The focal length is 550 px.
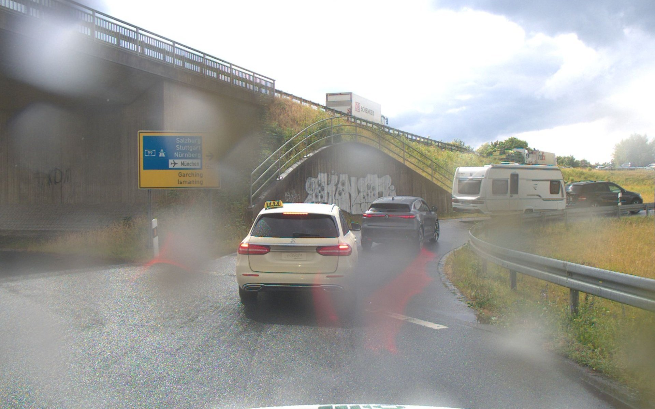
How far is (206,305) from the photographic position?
804 centimetres

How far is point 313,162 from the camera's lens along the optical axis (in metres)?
24.5

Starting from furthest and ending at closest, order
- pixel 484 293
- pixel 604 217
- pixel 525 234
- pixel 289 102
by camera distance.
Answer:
pixel 289 102 → pixel 604 217 → pixel 525 234 → pixel 484 293

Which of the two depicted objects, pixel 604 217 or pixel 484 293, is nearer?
pixel 484 293

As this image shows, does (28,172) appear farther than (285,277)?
Yes

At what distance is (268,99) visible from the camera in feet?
98.8

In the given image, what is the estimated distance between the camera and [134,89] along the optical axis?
22449mm

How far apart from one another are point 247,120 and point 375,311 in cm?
2230

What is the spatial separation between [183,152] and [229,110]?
32.2ft

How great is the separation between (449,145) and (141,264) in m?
59.5

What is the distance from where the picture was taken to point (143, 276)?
11087 millimetres

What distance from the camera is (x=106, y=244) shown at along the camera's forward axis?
17496 mm

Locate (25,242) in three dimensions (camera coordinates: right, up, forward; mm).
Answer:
(-12433, -1597, 22239)

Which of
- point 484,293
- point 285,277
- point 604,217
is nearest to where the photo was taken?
point 285,277

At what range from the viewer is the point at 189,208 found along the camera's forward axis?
2123 cm

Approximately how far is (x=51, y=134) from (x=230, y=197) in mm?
9880

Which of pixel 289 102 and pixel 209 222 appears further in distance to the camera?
pixel 289 102

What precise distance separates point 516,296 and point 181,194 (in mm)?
16012

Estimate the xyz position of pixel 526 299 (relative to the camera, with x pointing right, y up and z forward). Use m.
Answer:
(2.83, -1.36, 8.03)

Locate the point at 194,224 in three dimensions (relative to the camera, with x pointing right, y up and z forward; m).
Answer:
(-4.93, -0.81, 19.69)

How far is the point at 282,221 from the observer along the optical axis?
25.3 feet

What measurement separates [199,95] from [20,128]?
8.67 metres

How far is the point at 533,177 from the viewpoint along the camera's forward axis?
26538 mm
